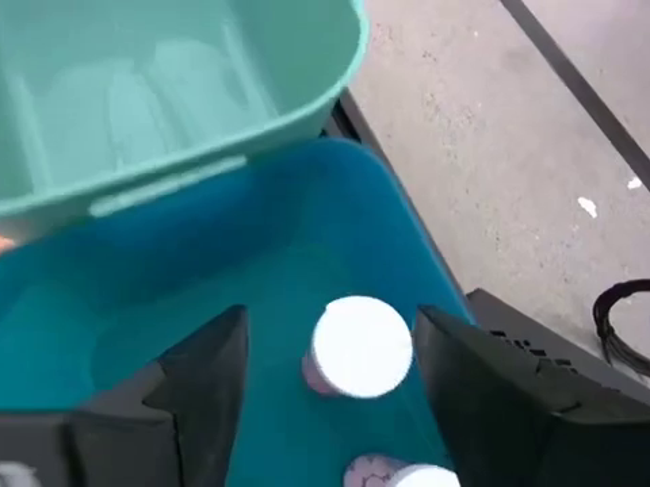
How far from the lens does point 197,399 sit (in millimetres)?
64

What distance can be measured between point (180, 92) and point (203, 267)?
93 mm

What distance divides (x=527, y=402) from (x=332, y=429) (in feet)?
0.37

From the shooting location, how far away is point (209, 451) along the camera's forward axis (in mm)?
71

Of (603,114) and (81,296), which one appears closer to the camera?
(81,296)

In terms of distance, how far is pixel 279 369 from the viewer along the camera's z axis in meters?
0.17

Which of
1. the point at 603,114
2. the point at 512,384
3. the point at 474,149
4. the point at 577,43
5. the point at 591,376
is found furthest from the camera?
the point at 577,43

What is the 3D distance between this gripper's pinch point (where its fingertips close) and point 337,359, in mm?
11

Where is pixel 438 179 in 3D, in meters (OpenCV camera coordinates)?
(0.300, -0.172, 1.202)

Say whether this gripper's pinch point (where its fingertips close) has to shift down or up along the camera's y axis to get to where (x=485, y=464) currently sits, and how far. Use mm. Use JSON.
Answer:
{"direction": "down", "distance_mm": 19}

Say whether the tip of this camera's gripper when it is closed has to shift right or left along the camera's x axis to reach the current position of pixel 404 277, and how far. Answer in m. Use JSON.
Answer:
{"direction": "right", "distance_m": 0.023}

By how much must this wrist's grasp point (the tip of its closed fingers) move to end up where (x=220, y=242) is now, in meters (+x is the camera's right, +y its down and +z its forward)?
(-0.039, -0.019, 0.048)

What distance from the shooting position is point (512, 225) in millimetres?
1180

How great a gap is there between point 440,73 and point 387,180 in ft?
4.41

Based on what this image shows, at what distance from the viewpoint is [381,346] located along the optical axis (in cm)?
11.4

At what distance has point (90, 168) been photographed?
0.19 m

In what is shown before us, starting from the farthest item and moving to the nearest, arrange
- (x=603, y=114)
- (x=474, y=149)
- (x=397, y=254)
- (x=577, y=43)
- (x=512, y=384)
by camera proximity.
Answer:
(x=577, y=43)
(x=603, y=114)
(x=474, y=149)
(x=397, y=254)
(x=512, y=384)

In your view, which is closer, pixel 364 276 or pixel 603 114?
pixel 364 276

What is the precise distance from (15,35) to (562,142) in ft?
4.54

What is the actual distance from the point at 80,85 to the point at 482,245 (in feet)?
3.55

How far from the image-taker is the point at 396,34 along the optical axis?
1.37 m

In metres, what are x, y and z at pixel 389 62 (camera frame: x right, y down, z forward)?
(0.189, -0.541, 1.327)

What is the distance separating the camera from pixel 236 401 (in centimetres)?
8.8

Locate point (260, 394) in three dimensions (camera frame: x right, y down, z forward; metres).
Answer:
(-0.025, 0.058, 0.166)

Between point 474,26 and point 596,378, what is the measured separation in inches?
50.26

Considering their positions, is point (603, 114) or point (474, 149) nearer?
point (474, 149)

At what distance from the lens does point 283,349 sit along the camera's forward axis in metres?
0.17
